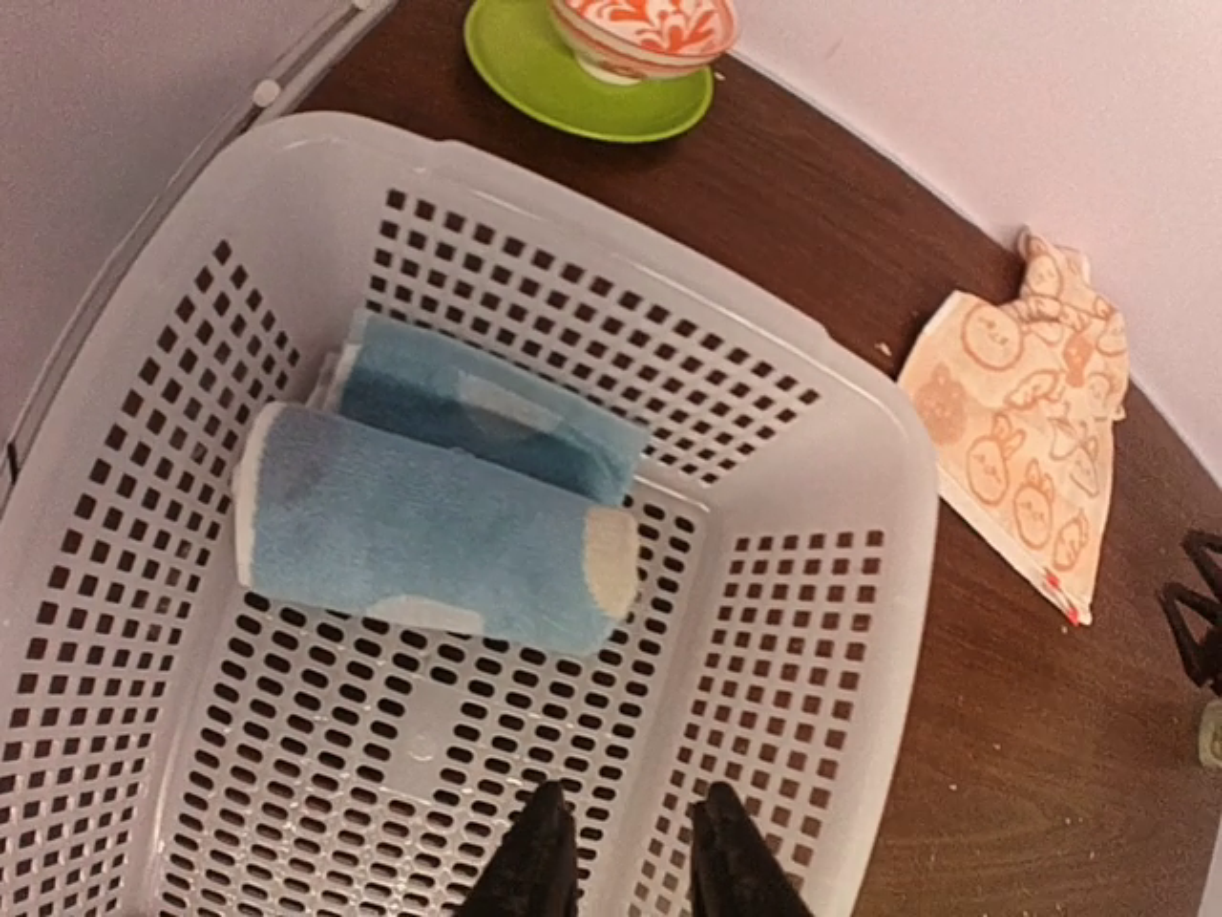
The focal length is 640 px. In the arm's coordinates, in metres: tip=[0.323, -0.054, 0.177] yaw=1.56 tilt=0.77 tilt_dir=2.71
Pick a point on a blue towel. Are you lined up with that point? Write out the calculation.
Blue towel: pixel (363, 520)
Where the gripper would land if it went straight down: (484, 709)
Gap right in the image ≈ -0.049 m
Gap up in the image ≈ 0.061 m
Image right, in the arm's axes = (cos(yaw), sin(yaw)) = (cos(1.56), sin(1.56)) = (0.011, 1.000)
Image up, in the arm's axes = (-sin(yaw), cos(yaw)) = (-1.000, 0.011)
Move = gap right · image right + gap up · image up = -0.049 · (0.011, 1.000) + 0.061 · (-1.000, 0.011) = (-0.062, -0.048) m
New position = tip + move = (0.323, -0.054) + (-0.062, -0.048) = (0.261, -0.102) m
Length of the move = √((-0.062)² + (-0.048)²) = 0.078 m
Lined up (within 0.02 m)? 0.078 ≥ 0.02, so no
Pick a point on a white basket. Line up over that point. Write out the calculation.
White basket: pixel (218, 749)
Where the gripper would land if it went straight down: (484, 709)
Gap right in the image ≈ -0.107 m
Gap up in the image ≈ -0.024 m
Image right, in the arm's axes = (cos(yaw), sin(yaw)) = (cos(1.56), sin(1.56)) = (0.011, 1.000)
Image up, in the arm's axes = (-sin(yaw), cos(yaw)) = (-1.000, 0.011)
Move = gap right · image right + gap up · image up = -0.107 · (0.011, 1.000) + (-0.024) · (-1.000, 0.011) = (0.023, -0.107) m
New position = tip + move = (0.323, -0.054) + (0.023, -0.107) = (0.346, -0.161) m
Length of the move = √(0.023² + (-0.107)²) = 0.109 m
Lined up to begin with (within 0.02 m)? 0.109 ≥ 0.02, so no
